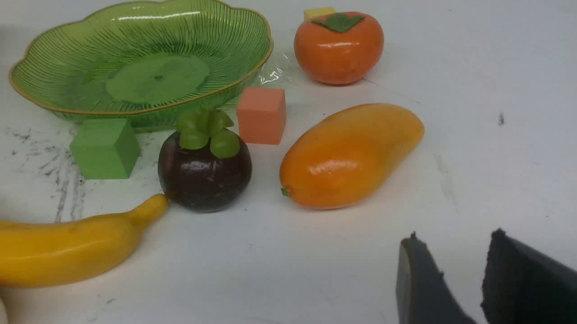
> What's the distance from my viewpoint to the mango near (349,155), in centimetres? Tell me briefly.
The mango near (349,155) sits 28 centimetres from the camera.
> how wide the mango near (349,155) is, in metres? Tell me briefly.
The width of the mango near (349,155) is 0.07 metres.
